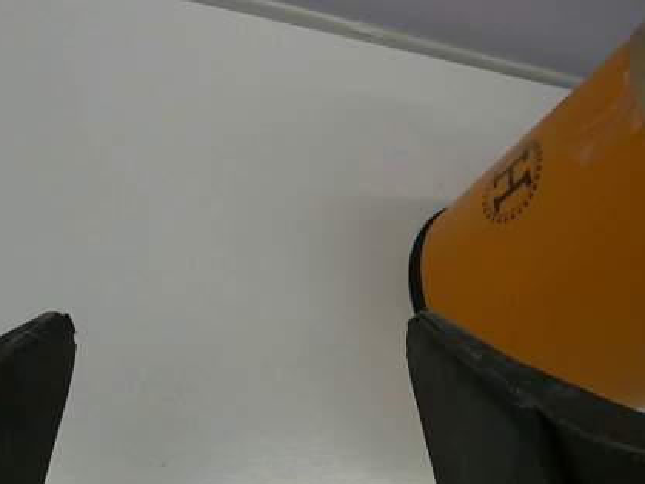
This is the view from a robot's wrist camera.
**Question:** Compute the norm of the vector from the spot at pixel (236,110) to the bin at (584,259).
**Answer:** about 32.1 cm

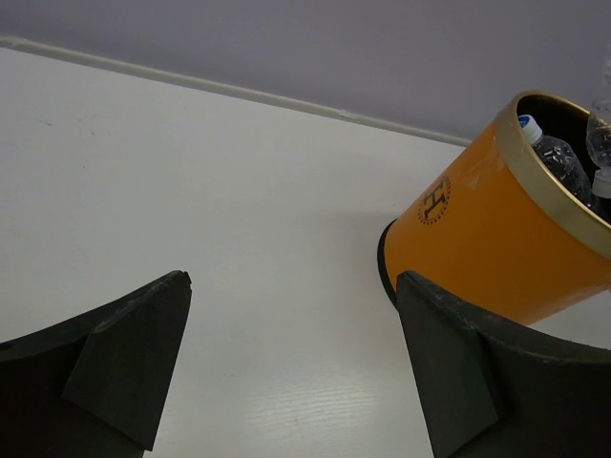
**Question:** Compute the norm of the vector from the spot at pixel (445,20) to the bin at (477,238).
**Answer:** about 42.6 cm

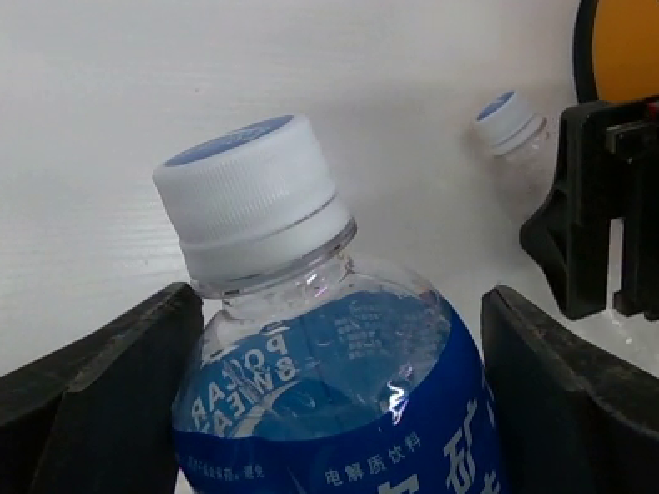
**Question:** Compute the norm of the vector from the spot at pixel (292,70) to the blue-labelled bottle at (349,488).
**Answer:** about 25.4 cm

